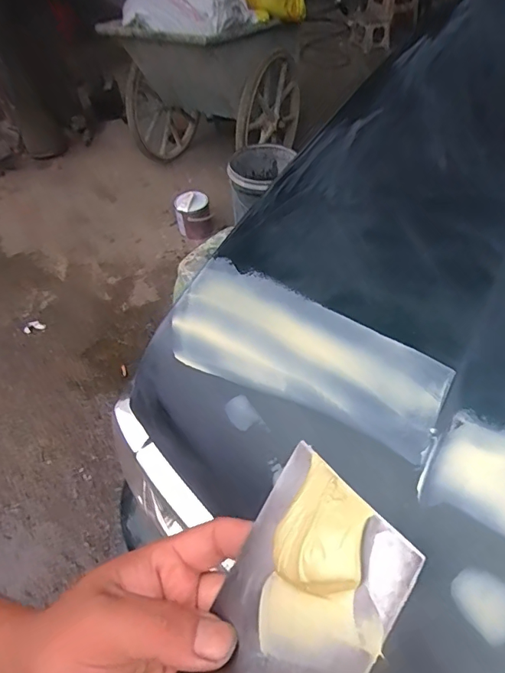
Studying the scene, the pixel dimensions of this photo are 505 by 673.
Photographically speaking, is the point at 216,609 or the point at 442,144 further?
the point at 442,144

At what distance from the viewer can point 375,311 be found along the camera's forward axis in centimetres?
39.7

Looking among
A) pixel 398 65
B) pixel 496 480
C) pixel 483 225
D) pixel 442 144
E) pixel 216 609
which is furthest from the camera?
pixel 398 65

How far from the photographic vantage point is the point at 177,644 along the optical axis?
189 millimetres

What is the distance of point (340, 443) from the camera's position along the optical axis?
34.5cm

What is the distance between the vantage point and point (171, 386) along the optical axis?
425 millimetres

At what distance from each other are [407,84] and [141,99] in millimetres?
1475

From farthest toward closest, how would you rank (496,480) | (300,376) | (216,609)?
(300,376) → (496,480) → (216,609)

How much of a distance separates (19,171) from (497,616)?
2.113 m

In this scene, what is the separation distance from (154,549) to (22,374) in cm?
162.9

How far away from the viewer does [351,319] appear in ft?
1.305

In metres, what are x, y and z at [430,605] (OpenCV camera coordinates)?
(0.109, 0.165, 0.281)

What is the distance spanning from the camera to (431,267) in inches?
16.02

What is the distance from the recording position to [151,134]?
1.999m

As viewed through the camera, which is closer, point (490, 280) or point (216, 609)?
point (216, 609)

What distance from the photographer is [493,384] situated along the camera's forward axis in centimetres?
33.0

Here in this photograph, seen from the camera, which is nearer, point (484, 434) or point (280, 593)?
point (280, 593)

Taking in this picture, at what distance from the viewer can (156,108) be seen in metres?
1.881

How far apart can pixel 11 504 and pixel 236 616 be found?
4.535 ft

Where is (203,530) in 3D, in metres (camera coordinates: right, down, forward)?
(-0.024, 0.096, 0.226)

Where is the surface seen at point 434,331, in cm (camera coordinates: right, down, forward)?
(14.6, -0.4, 36.7)

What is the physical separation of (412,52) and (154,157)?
62.16 inches

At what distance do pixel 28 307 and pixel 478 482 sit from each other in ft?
5.759
